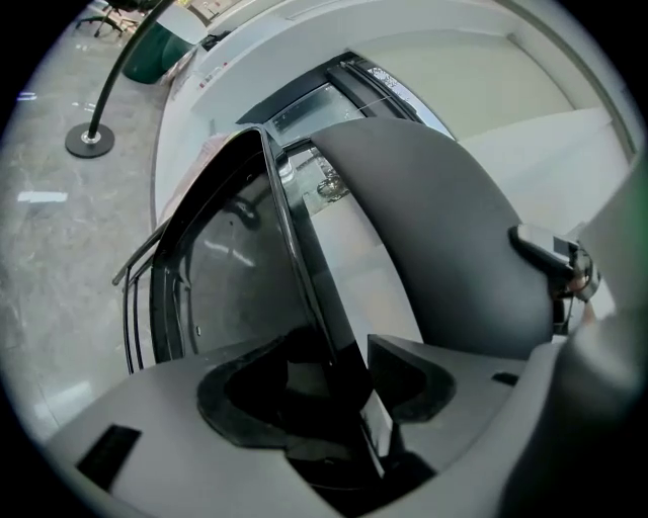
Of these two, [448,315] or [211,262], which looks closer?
[448,315]

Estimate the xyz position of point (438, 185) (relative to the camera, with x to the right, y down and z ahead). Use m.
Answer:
(0.129, -0.084, 0.141)

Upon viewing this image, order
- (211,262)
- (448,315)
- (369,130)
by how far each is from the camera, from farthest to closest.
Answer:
1. (369,130)
2. (211,262)
3. (448,315)

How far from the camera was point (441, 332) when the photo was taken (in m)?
0.119

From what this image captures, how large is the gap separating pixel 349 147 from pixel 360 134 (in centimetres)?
3.0

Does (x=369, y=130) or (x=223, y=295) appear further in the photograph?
(x=369, y=130)

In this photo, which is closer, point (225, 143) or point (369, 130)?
point (225, 143)

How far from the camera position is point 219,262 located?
0.456 ft

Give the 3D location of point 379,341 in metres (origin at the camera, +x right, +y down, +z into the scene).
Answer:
(0.028, 0.043, 0.072)

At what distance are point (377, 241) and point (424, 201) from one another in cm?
9.5

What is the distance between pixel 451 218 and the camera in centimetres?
13.2

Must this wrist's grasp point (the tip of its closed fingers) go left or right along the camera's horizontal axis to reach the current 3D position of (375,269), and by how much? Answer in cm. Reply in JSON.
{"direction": "right", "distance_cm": 7.0}

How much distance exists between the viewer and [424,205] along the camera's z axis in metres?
0.143

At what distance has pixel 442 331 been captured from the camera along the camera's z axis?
0.119 m

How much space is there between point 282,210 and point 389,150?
0.554 feet

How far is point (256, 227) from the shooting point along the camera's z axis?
0.130 meters

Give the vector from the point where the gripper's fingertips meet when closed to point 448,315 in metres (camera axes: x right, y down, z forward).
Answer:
(0.109, 0.000, 0.009)

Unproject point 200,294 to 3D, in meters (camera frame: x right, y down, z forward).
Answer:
(-0.141, 0.040, 0.143)

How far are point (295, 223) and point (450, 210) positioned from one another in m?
0.160

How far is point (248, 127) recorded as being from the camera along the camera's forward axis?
14.0 centimetres

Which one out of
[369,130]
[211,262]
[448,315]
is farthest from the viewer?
[369,130]

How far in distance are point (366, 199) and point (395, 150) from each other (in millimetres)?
80

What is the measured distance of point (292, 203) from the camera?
10.0 centimetres

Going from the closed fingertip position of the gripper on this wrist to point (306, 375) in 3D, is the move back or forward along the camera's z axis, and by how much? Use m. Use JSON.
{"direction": "back", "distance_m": 0.022}

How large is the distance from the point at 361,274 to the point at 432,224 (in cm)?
13.0

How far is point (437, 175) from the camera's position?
143 mm

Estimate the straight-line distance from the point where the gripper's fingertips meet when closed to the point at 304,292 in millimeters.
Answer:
50
